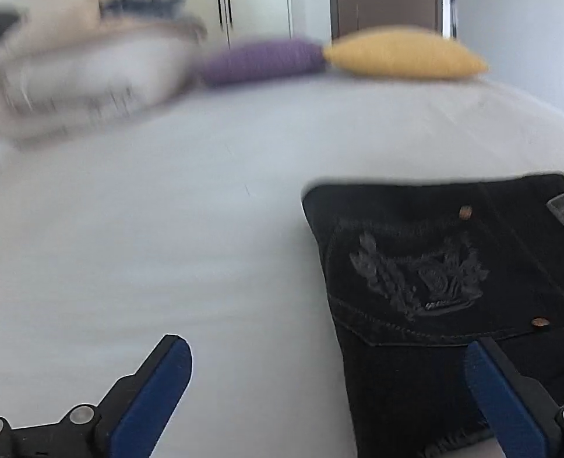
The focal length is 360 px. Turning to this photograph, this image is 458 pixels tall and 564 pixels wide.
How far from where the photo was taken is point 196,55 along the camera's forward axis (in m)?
1.318

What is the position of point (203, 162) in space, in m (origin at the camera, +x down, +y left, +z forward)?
(-0.106, 0.126, 0.560)

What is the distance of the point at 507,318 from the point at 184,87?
4.093 ft

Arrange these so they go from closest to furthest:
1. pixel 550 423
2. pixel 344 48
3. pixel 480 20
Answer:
1. pixel 550 423
2. pixel 344 48
3. pixel 480 20

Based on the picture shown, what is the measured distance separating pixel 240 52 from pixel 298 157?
728mm

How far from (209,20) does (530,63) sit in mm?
2604

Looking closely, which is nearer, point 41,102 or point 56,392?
point 56,392

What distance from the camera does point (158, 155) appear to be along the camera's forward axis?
634 millimetres

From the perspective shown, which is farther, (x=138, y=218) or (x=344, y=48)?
(x=344, y=48)

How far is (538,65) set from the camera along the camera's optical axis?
4.828ft

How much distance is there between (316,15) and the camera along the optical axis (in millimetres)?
2775

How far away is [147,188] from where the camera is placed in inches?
20.25

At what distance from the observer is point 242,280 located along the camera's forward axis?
1.007ft

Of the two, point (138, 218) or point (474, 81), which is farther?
point (474, 81)

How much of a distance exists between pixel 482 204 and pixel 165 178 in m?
0.437

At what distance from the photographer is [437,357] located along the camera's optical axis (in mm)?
170

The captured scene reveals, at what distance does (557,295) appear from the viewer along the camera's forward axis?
189mm

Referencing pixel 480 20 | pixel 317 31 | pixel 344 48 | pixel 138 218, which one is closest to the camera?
pixel 138 218

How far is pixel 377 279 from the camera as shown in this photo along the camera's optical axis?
225mm

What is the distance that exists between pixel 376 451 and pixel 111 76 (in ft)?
3.608

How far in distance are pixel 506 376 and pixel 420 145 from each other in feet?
1.580

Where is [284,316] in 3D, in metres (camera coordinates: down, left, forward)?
(0.065, -0.001, 0.263)

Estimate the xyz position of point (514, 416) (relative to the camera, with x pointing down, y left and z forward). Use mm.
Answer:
(47, -56, 67)
